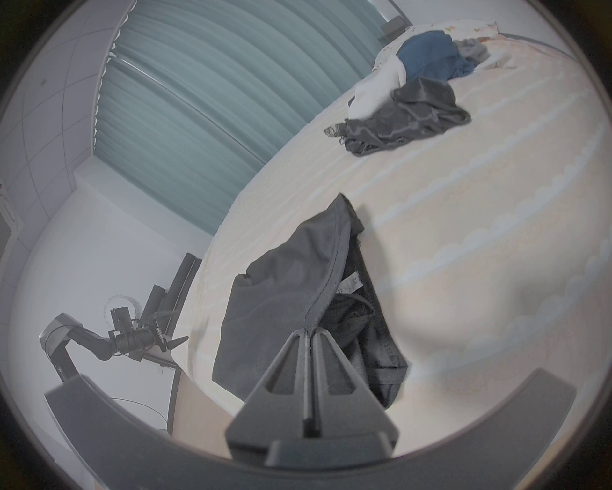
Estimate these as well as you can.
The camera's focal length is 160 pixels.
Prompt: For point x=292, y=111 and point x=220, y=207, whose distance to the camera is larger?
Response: Point x=220, y=207.

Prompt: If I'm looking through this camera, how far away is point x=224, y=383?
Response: Approximately 0.193m.

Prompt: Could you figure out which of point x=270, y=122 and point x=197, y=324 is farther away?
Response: Point x=270, y=122.

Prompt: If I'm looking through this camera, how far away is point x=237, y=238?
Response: Approximately 0.611m.

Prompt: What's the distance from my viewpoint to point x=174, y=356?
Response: Approximately 0.568m.

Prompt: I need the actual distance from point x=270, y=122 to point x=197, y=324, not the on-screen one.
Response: Approximately 1.610m.

